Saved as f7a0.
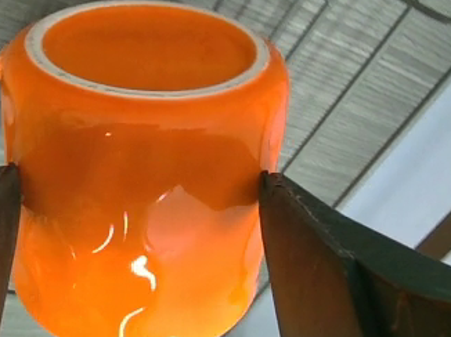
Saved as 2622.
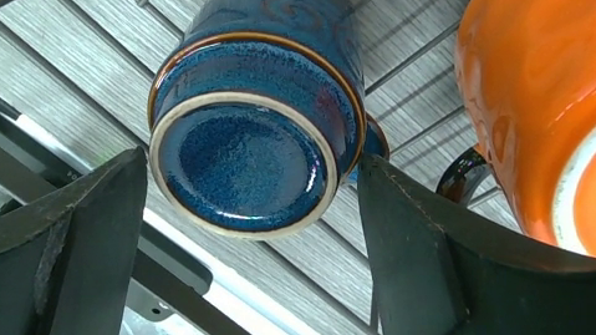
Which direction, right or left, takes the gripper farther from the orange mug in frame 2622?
left
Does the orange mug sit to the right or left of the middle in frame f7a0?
left
